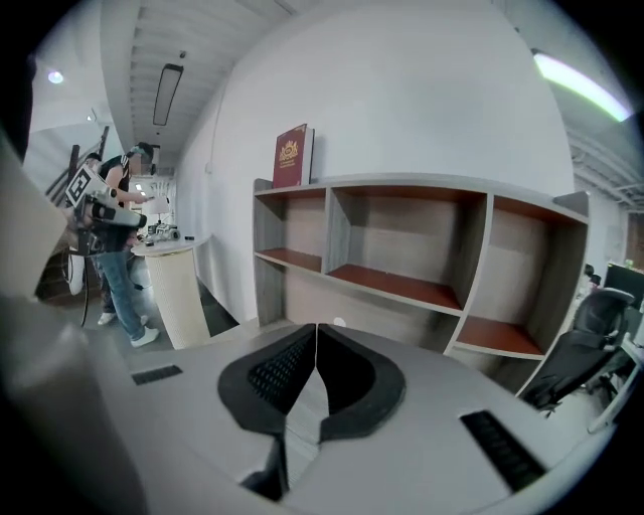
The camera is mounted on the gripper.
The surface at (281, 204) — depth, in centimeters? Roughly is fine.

About 60 centimeters.

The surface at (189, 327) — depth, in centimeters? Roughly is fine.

About 77 centimeters.

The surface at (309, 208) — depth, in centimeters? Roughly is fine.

About 53 centimeters.

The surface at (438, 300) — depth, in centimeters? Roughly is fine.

About 25 centimeters.

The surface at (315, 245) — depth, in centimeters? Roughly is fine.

About 53 centimeters.

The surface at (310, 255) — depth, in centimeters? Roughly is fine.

About 53 centimeters.

